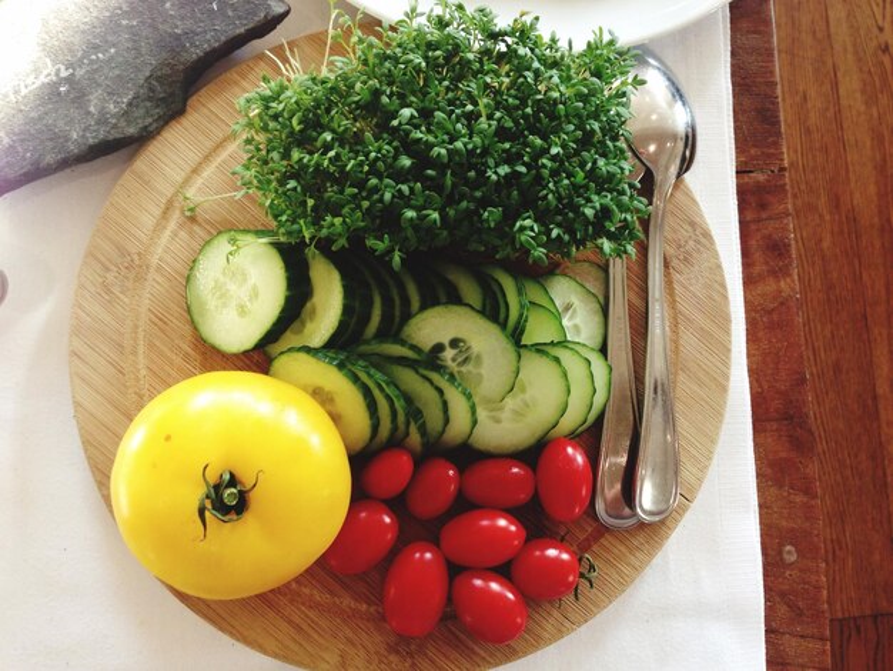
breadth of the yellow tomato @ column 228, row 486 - 85 millimeters
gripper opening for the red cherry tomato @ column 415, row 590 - 24 millimeters
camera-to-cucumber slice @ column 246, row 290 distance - 501 millimeters
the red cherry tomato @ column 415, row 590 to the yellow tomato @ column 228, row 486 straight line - 99 millimeters
